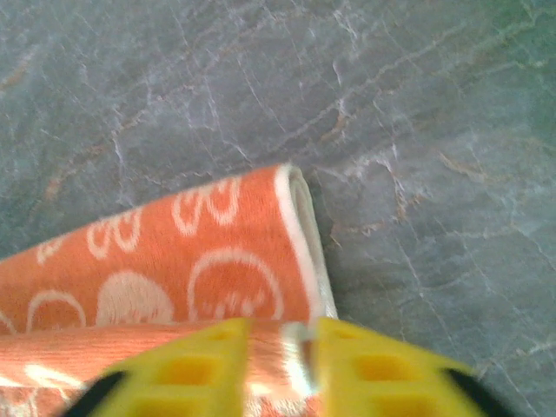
Compute the lateral displacement of the towel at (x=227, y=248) from the center of the fingertips. Reply in plain English. -> The TCP must translate sideways to align with the towel, by 23 millimeters left.
What forward distance along the gripper's axis separates the fingertips from the towel? Reply in plain English. -> Projected onto the approach axis, the distance from the fingertips to the towel comes to 50 millimeters.
